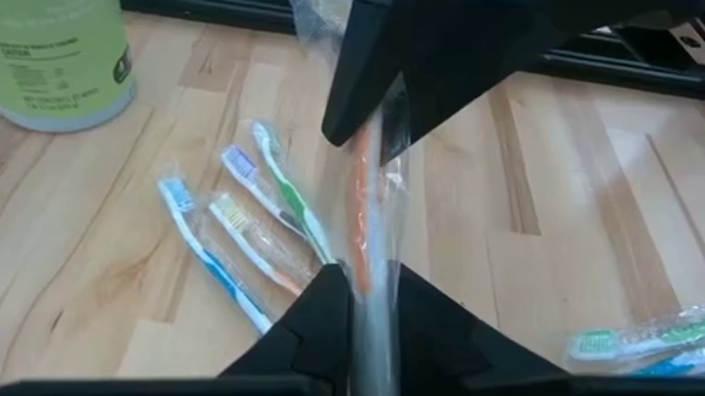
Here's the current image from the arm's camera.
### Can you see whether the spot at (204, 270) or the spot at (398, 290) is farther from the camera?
spot at (204, 270)

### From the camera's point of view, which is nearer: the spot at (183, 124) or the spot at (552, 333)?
spot at (552, 333)

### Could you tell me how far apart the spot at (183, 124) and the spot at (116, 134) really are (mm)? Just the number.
53

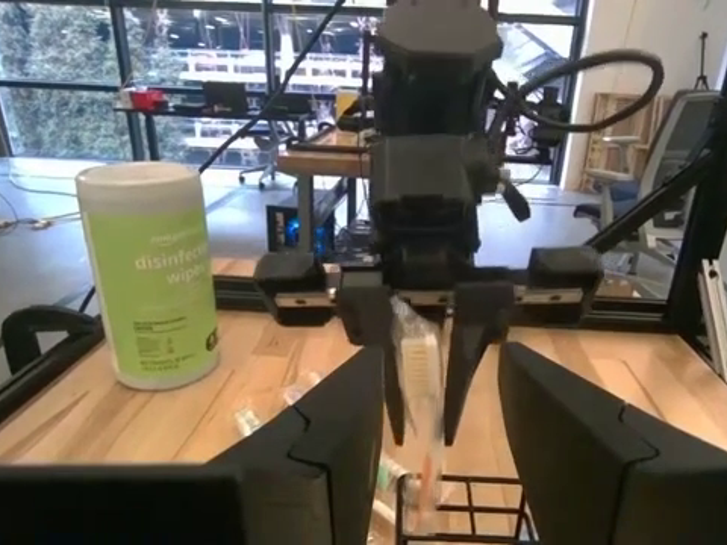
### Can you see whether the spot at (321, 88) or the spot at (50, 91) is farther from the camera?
spot at (50, 91)

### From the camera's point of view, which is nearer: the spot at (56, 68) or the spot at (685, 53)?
spot at (685, 53)

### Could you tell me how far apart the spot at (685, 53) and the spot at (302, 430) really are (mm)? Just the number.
4752

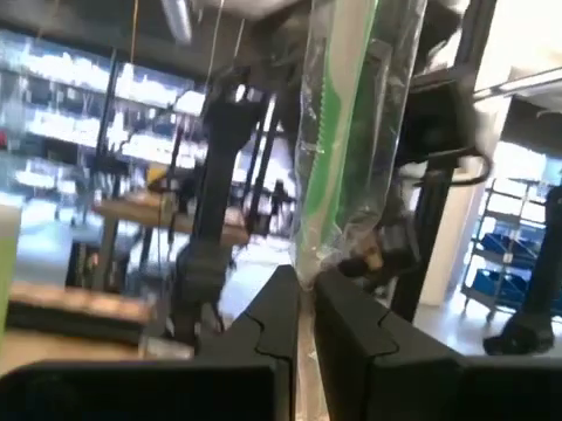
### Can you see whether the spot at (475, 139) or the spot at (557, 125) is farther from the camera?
spot at (557, 125)

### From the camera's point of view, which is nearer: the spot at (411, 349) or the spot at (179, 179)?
spot at (411, 349)

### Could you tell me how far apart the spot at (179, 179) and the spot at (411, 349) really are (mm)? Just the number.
2005

